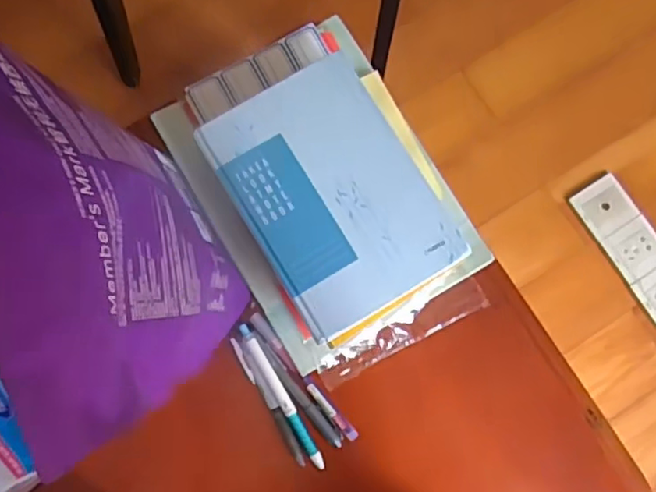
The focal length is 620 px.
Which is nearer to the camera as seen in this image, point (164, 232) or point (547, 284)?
point (164, 232)

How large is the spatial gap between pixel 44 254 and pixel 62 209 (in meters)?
0.031

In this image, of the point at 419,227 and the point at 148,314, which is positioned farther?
the point at 419,227

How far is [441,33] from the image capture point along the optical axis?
1170mm

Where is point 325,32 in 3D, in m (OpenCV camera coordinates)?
(-0.002, -0.213, 0.622)

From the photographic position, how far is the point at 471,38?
1182 mm

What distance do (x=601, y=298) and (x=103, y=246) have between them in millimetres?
975

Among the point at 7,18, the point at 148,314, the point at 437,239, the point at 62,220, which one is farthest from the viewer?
the point at 7,18

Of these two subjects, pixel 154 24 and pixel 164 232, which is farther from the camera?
pixel 154 24

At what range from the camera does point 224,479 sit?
0.558m

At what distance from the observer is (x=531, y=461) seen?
1.835 feet

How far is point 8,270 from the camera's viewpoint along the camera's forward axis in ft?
0.826

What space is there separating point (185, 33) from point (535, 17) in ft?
2.194

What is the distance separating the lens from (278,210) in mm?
535

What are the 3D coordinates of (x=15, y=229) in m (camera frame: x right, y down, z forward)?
(-0.133, -0.007, 0.266)

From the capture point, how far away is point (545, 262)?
1.111m

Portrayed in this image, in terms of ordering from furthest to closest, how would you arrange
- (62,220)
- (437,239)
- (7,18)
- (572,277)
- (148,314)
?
1. (7,18)
2. (572,277)
3. (437,239)
4. (148,314)
5. (62,220)

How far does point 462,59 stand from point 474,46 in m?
0.039

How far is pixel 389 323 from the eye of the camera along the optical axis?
0.575 m

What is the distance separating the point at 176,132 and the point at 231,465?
1.040 ft

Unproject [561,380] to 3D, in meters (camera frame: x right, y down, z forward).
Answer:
(0.216, 0.124, 0.581)

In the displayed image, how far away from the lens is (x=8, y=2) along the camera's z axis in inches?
48.86

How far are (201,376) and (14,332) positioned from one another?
0.330m
